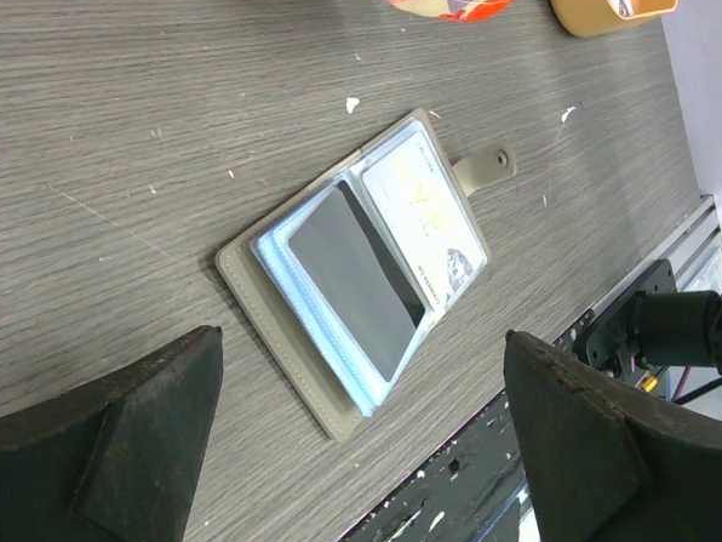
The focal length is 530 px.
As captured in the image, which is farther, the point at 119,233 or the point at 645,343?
the point at 645,343

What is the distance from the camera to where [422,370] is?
0.286 m

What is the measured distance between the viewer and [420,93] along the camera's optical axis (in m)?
0.308

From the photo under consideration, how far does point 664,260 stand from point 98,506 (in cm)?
55.0

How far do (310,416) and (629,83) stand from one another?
47.1 cm

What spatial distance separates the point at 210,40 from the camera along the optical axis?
8.79 inches

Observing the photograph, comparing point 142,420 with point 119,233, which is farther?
point 119,233

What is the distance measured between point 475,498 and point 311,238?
18.9 centimetres

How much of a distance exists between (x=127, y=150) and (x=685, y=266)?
57.9 centimetres

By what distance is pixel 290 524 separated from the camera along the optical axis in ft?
0.739

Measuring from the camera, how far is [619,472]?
7.9cm

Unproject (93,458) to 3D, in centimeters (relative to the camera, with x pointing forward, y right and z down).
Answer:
(8.0, -4.1, 2.9)

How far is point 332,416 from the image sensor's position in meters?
0.239

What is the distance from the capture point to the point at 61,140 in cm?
18.2

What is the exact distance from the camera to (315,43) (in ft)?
0.853

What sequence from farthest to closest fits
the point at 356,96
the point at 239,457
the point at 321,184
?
the point at 356,96, the point at 321,184, the point at 239,457

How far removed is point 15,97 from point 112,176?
0.037m

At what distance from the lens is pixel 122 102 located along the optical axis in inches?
7.77

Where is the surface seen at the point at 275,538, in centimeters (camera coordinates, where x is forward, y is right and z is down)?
(22.0, -3.6, 11.4)

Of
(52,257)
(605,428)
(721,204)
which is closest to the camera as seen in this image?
(605,428)

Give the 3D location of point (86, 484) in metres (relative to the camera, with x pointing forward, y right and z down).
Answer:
(0.078, -0.041, 0.032)

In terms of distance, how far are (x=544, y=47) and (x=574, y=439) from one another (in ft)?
1.272

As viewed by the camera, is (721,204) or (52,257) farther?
(721,204)
